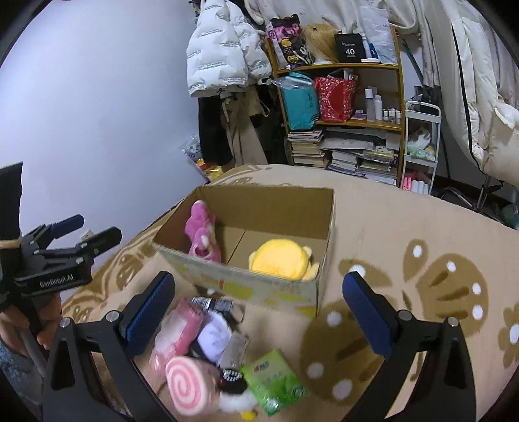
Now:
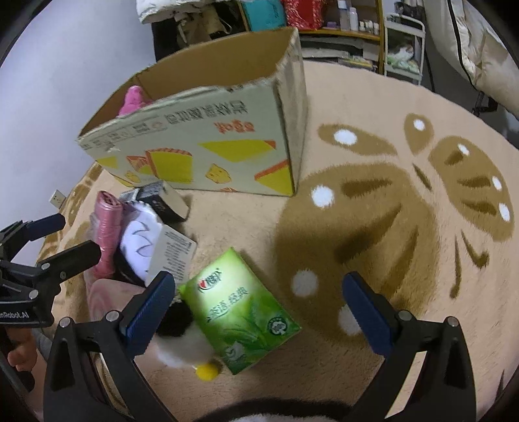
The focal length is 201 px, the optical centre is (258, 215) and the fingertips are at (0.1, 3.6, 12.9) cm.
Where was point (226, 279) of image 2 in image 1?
[272, 366]
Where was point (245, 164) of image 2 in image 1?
[290, 302]
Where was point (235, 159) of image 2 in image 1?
[285, 299]
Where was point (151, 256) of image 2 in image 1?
[222, 349]
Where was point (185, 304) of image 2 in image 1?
[243, 378]
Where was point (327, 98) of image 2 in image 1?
[350, 230]
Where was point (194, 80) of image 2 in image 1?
[250, 210]
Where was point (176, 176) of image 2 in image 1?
[238, 295]
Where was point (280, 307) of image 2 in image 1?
[300, 382]
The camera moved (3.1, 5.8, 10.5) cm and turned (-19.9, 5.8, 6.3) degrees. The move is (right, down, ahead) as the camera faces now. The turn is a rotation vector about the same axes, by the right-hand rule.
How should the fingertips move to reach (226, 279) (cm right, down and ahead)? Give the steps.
Same point in image 1: (272, 366)
Lens distortion: too large to triangulate
Depth by eye ≈ 12.6 cm
Right of the camera ≈ -2.1 cm
Down from the camera ≈ 4.2 cm
From the fingertips = (right, down, depth) - fingertips = (-2.1, 4.2, 12.6) - (0.1, 3.6, 12.9) = (-2.2, 0.6, -0.3) cm
Between the fingers? maybe
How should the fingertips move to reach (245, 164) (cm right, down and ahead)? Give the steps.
Same point in image 1: (290, 302)
Lens distortion: too large to triangulate
Depth by eye ≈ 14.6 cm
Right of the camera = (x - centre x) * depth / focal length = (245 - 258) * 14.6 / 201 = -0.9 cm
Down from the camera = (y - centre y) * depth / focal length = (164 - 215) * 14.6 / 201 = -3.7 cm
From the fingertips = (right, down, depth) - fingertips = (-0.9, -3.7, 14.6) - (0.1, 3.6, 12.9) = (-1.0, -7.3, 1.7) cm
Between the fingers? no
